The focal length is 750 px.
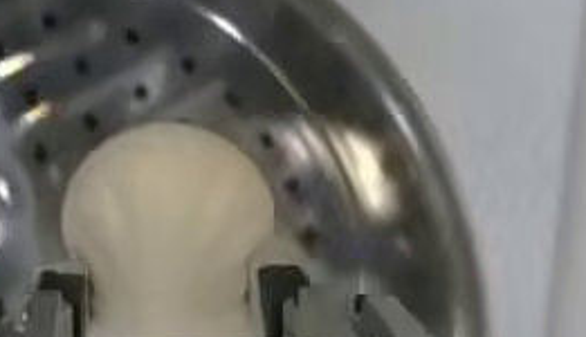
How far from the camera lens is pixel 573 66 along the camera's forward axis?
0.554 meters

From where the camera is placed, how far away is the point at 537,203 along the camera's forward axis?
0.539m

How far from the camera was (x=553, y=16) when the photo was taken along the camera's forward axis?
0.551 m

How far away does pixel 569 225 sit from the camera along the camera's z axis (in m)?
0.545

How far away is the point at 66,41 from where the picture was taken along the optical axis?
0.294 metres

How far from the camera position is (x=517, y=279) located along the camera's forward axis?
0.532 metres

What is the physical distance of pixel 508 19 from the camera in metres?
0.538

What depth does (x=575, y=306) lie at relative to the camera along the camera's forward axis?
541mm
